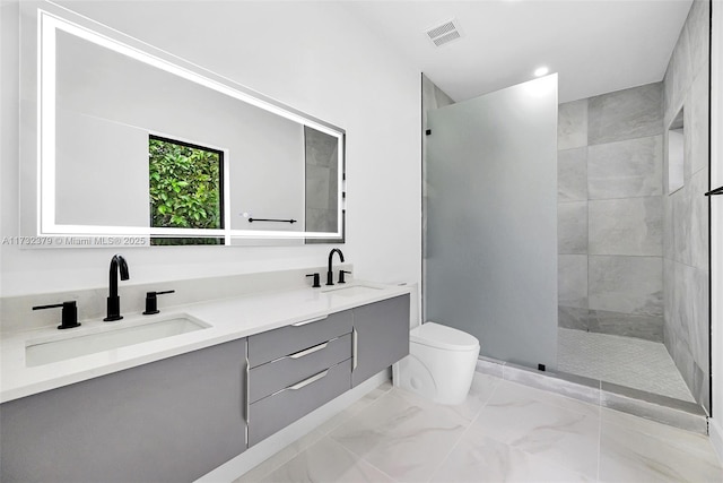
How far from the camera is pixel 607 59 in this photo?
2.57m

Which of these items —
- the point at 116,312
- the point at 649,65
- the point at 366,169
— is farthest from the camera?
the point at 649,65

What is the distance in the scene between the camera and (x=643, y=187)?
305 cm

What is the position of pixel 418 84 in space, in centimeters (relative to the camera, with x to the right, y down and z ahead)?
(51, -141, 273)

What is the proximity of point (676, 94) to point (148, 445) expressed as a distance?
385 cm

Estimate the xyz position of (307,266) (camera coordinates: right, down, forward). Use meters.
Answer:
(-0.31, 0.14, 1.76)

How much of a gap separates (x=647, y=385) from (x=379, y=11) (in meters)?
3.17

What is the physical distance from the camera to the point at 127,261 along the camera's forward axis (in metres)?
1.10

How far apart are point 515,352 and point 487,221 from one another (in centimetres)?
104

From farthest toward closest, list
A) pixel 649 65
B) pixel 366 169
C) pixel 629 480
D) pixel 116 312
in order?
pixel 649 65 > pixel 366 169 > pixel 629 480 > pixel 116 312

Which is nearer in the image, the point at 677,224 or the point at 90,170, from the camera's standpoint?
the point at 90,170

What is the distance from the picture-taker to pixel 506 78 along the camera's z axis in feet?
9.42

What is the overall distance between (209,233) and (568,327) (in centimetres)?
381

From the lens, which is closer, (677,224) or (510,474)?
(510,474)

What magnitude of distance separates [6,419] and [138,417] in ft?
0.73

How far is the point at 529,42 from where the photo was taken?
7.71ft

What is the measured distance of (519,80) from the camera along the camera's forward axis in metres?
2.91

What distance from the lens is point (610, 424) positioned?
1759 mm

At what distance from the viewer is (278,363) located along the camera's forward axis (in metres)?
1.02

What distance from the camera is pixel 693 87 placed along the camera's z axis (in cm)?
198

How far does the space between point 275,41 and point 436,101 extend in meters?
1.89

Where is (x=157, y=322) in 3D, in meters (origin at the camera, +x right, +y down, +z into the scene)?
(-0.72, 0.29, 1.07)

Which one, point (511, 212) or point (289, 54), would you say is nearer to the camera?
point (289, 54)
